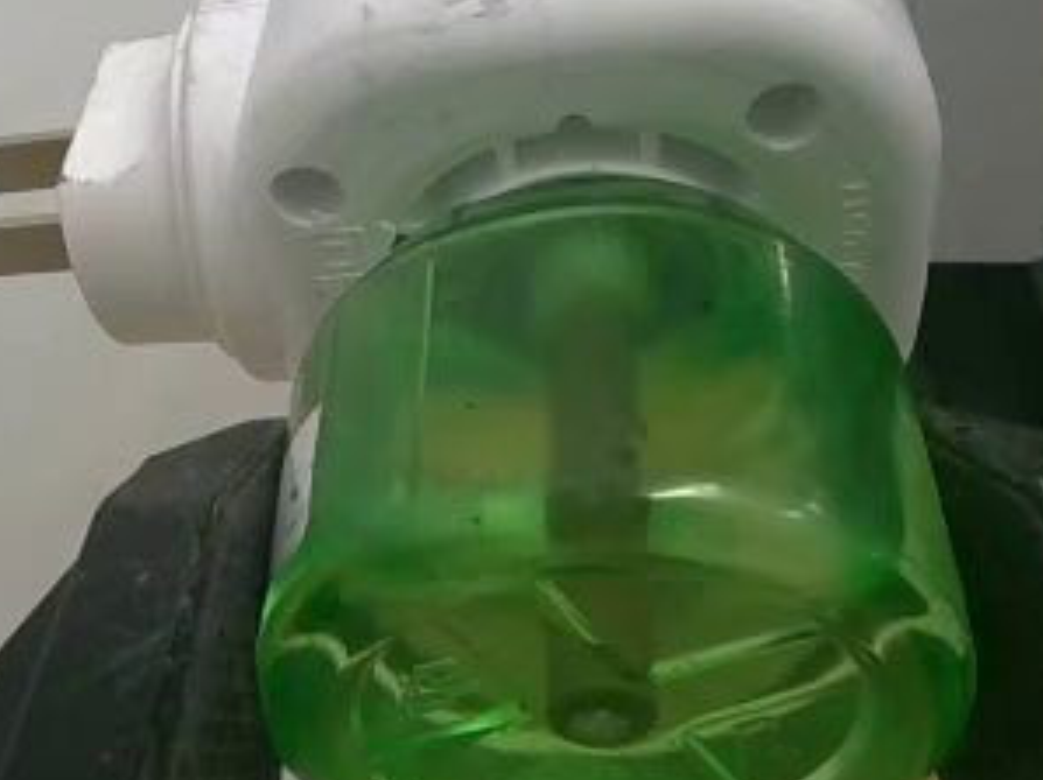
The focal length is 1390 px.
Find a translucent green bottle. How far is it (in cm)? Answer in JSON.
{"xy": [614, 617], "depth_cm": 7.3}
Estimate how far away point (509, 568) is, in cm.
7.1
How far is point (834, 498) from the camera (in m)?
0.071
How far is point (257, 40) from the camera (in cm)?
9.5
